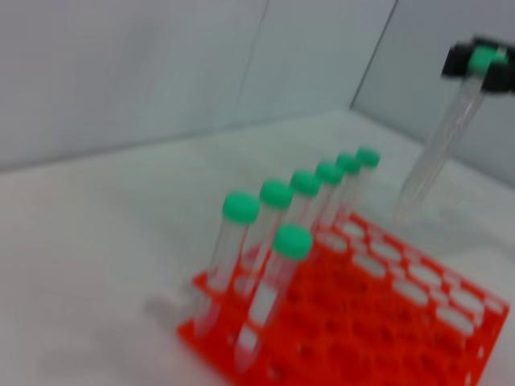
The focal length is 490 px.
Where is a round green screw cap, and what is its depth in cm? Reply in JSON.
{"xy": [294, 240], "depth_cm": 25.2}
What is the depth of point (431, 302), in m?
0.38
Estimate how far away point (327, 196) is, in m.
0.36
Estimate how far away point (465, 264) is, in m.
0.53
